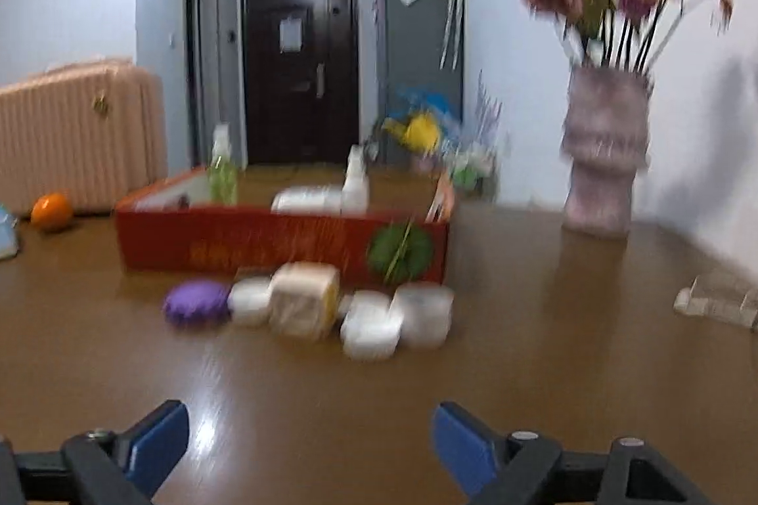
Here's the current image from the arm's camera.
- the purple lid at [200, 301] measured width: 53mm.
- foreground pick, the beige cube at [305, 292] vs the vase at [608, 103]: The beige cube.
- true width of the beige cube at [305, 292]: 50mm.
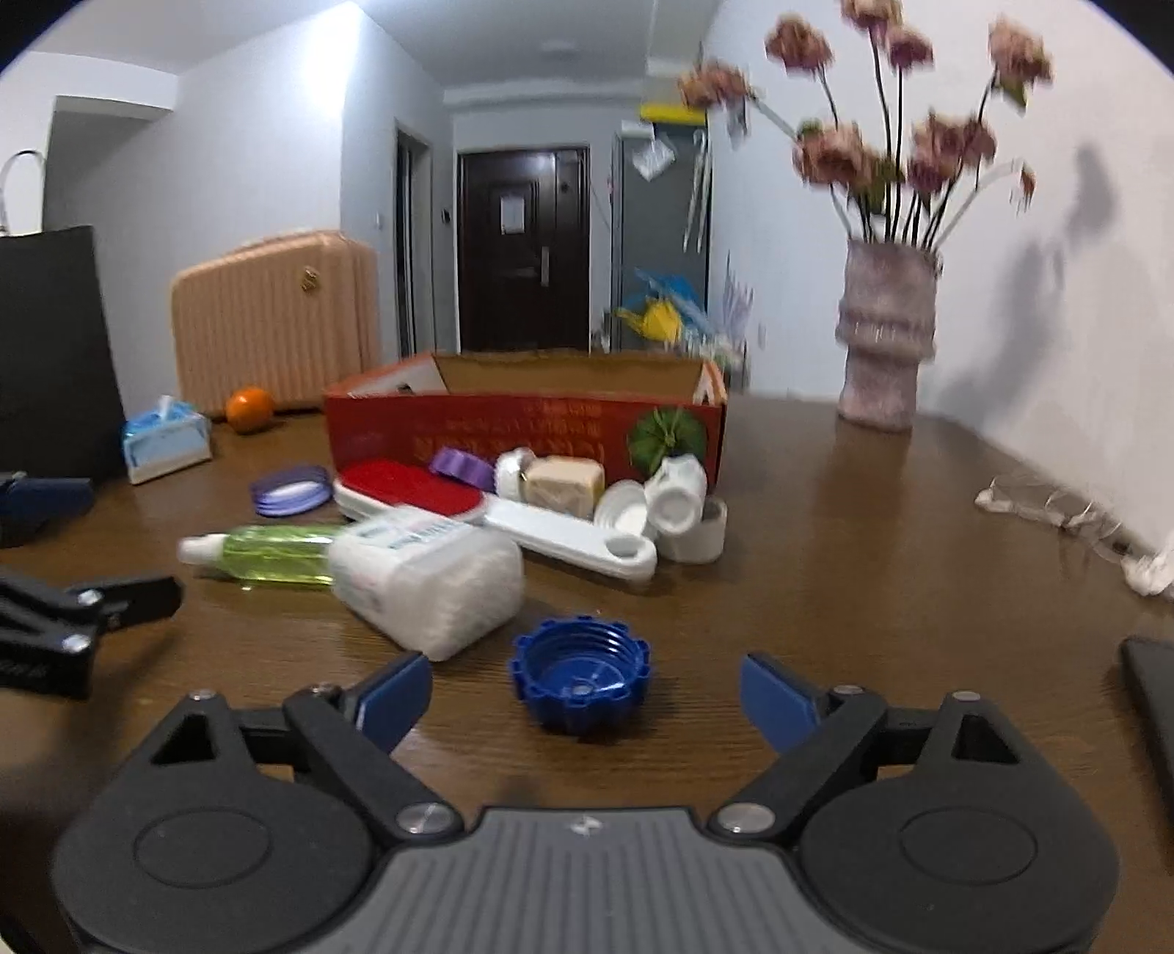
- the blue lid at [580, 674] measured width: 52mm.
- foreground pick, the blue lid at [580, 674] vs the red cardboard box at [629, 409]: The blue lid.
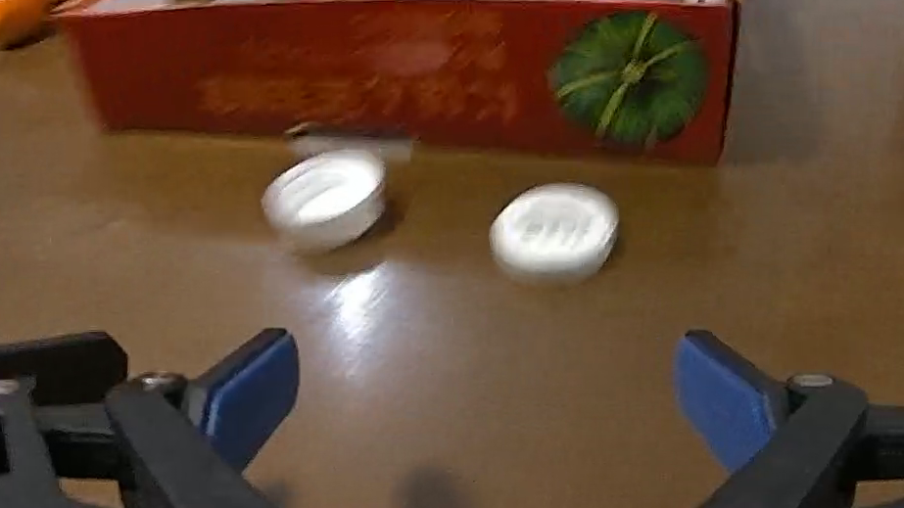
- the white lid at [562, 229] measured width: 43mm.
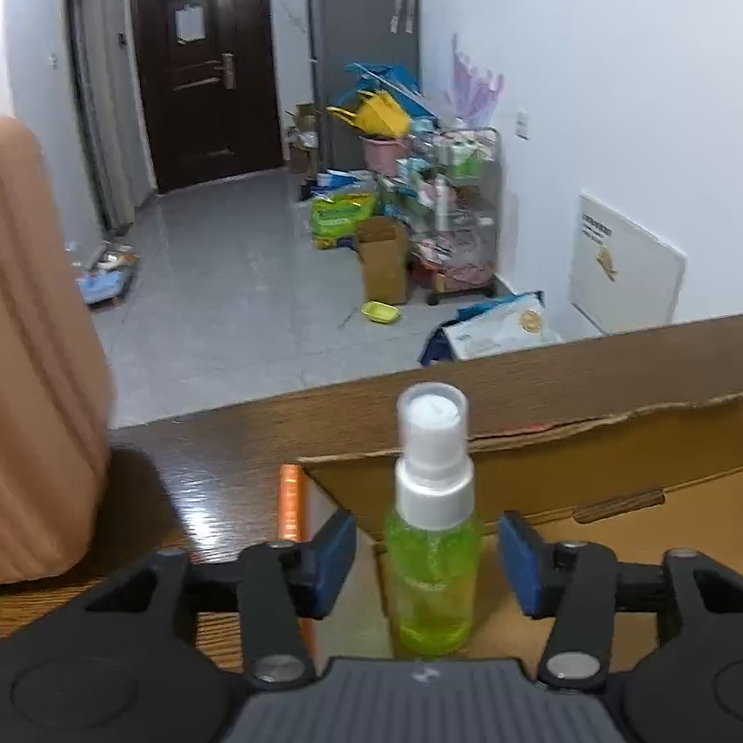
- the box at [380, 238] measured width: 172mm.
